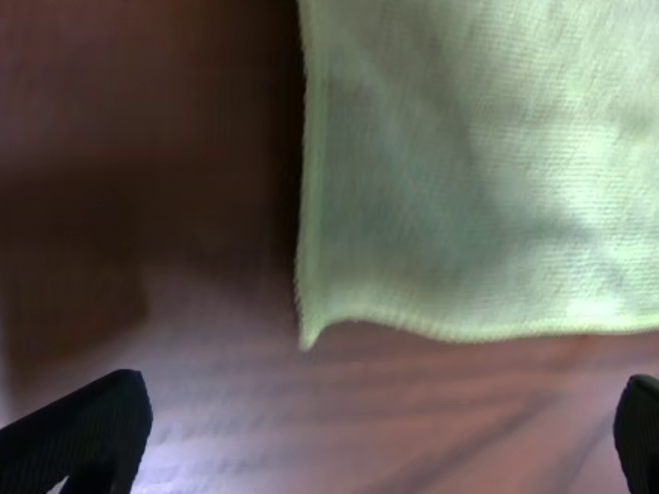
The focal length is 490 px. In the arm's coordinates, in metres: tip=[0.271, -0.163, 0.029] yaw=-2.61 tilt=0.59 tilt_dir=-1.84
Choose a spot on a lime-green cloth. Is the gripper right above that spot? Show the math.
Lime-green cloth: at (578, 162)
Where the gripper would land: (310, 342)
Gap right in the image: about 0.088 m
Gap up in the image: about 0.051 m
Image right, in the arm's axes = (cos(yaw), sin(yaw)) = (cos(-2.61), sin(-2.61)) = (-0.862, -0.507)
Image up, in the arm's axes = (-sin(yaw), cos(yaw)) = (0.507, -0.862)
Move = gap right * image right + gap up * image up = 0.088 * (-0.862, -0.507) + 0.051 * (0.507, -0.862) = (-0.050, -0.089) m
Goal = tip + move = (0.271, -0.163) + (-0.050, -0.089) = (0.221, -0.252) m
Length of the move = sqrt((-0.050)^2 + (-0.089)^2) = 0.102 m
Lined up (within 0.02 m)? 0.102 >= 0.02, so no
